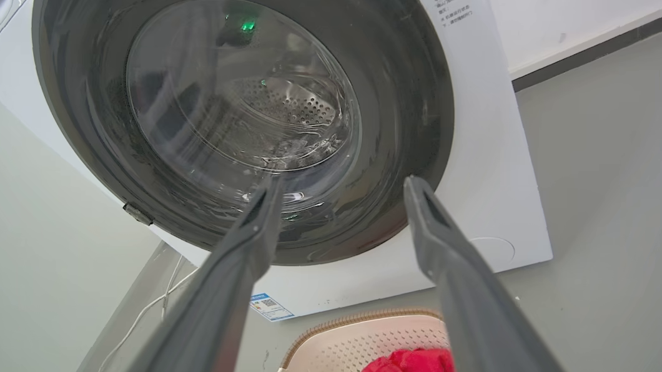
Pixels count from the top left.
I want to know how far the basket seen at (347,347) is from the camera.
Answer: ~56.7 centimetres
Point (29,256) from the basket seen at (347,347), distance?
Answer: ~108.5 centimetres
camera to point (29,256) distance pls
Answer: ~99.2 centimetres
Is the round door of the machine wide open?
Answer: No, the round door looks closed.
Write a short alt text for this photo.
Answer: A gripper's two grey fingers reach toward a white front-loading washing machine, with a laundry basket on the floor below.
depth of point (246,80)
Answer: ~41.5 centimetres
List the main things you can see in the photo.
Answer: Washing machine, basket, red cloth, white cable, gripper fingers, floor and wall
